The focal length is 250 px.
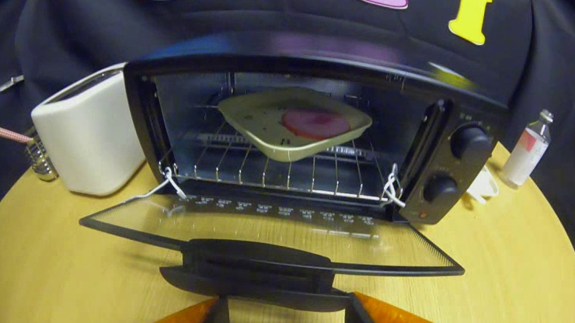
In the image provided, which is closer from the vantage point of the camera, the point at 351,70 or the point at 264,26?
the point at 351,70

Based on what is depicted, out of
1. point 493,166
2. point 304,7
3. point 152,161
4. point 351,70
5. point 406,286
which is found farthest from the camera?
point 304,7

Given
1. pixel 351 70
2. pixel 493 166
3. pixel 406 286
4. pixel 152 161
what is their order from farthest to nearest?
pixel 493 166 → pixel 152 161 → pixel 406 286 → pixel 351 70

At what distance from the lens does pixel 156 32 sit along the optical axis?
0.557 meters

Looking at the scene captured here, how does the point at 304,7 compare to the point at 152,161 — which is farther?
the point at 304,7

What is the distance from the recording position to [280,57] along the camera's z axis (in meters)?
0.163

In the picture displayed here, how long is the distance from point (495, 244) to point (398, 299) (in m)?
0.181

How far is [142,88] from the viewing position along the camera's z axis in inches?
7.30

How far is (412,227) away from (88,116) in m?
0.393

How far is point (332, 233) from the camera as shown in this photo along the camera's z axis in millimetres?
253

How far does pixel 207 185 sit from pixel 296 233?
0.119 m

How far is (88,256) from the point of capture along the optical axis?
0.208 meters

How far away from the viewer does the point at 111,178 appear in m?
0.281

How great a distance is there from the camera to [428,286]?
0.640 ft

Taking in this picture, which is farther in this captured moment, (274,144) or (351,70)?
(274,144)

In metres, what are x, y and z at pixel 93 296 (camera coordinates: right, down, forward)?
(-0.201, 0.149, 0.167)

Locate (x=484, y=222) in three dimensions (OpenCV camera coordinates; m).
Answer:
(0.279, 0.084, 0.270)

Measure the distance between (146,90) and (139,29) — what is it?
0.589m

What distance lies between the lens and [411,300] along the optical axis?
0.182 metres

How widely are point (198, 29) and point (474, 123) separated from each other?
675 mm

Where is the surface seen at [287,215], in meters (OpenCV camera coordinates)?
(0.001, 0.067, 0.273)

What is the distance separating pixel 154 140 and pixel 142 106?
0.145 ft

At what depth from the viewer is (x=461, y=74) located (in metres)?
0.656
